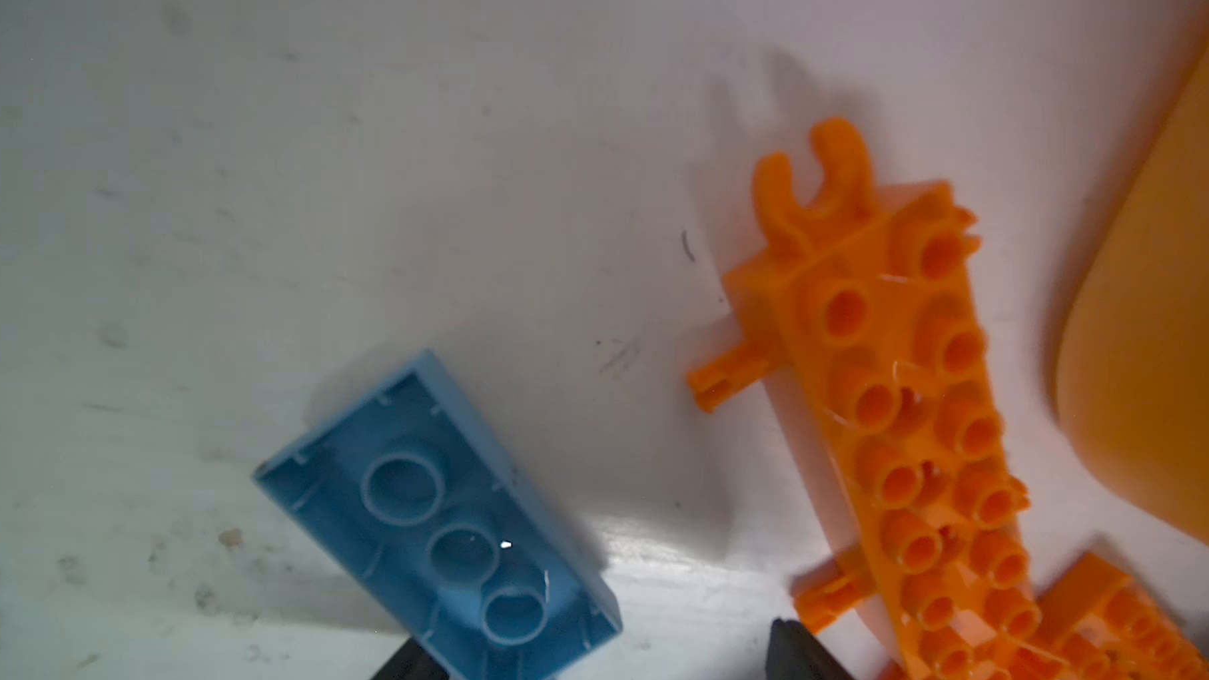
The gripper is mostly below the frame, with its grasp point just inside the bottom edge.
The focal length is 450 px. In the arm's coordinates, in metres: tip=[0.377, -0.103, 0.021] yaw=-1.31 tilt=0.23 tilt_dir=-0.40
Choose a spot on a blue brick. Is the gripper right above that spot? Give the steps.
Blue brick: pixel (400, 483)
Going straight down, the gripper lands at: (600, 612)
Error right in the image ≈ -0.036 m
Error up in the image ≈ 0.041 m
Image right, in the arm's axes = (cos(yaw), sin(yaw)) = (cos(-1.31), sin(-1.31)) = (0.258, -0.966)
Image up, in the arm's axes = (-sin(yaw), cos(yaw)) = (0.966, 0.258)
Move = error right × image right + error up × image up = -0.036 × (0.258, -0.966) + 0.041 × (0.966, 0.258) = (0.030, 0.045) m
Target = tip + move = (0.377, -0.103) + (0.030, 0.045) = (0.407, -0.058) m
Length of the move = √(0.030² + 0.045²) = 0.054 m
Lined up (within 0.02 m)? 0.054 ≥ 0.02, so no
